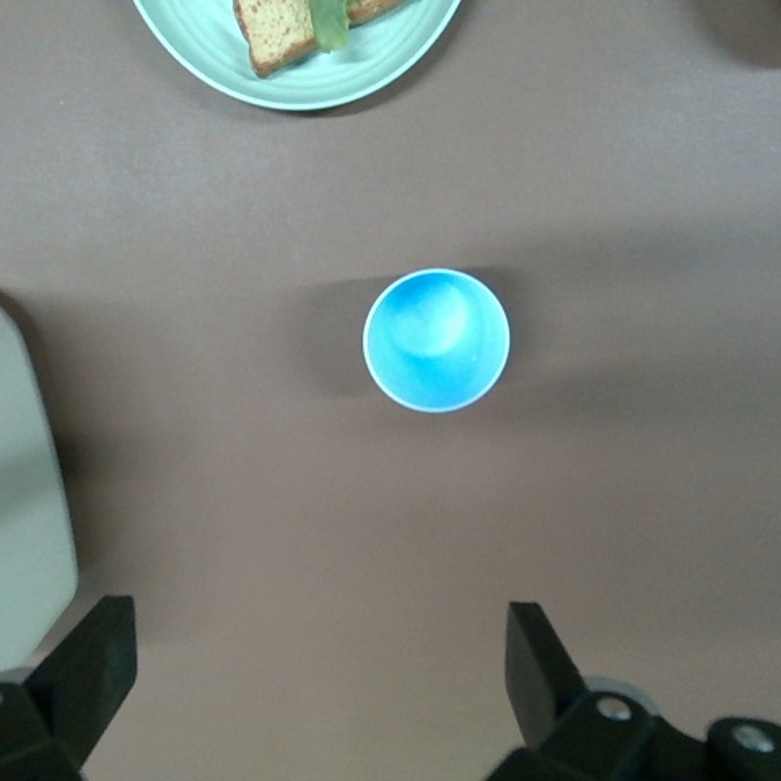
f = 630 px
> Is the blue cup @ 438,337 on the gripper's line, within 40mm? (yes/no)
No.
> Robot self-check: advance 300mm in gripper direction; still short of the plate @ 199,31? (yes/no)
No.
> For alignment with the plate @ 199,31, would you move the gripper left or right?
Left.
